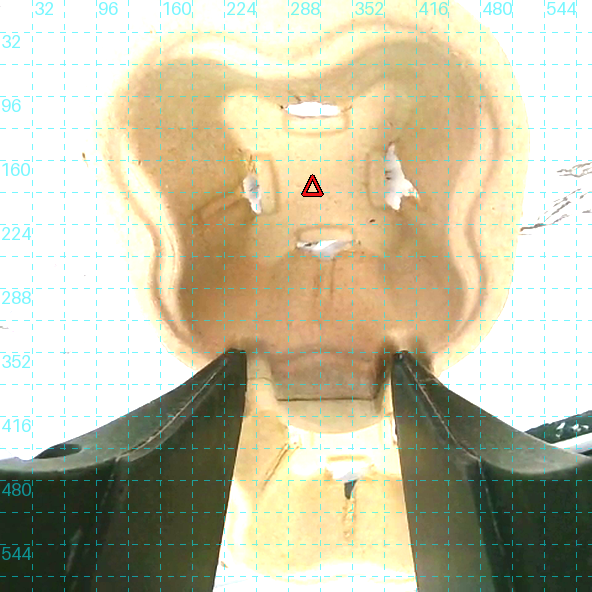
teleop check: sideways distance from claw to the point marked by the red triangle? Left 0.2 cm
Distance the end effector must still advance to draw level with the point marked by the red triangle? ~4.5 cm
